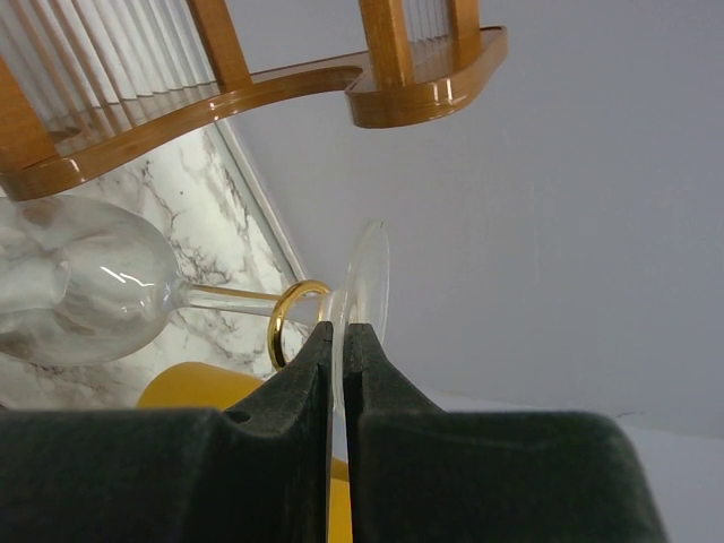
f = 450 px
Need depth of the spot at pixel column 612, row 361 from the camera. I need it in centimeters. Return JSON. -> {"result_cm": 52.9}
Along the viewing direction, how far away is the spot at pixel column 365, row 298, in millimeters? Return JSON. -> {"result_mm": 158}
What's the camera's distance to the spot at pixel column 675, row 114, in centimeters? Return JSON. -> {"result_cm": 32.9}
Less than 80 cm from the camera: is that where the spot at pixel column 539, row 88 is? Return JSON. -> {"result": true}
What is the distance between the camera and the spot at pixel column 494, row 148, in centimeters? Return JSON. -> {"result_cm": 39.8}
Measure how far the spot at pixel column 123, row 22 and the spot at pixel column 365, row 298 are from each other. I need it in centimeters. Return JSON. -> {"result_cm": 17.6}
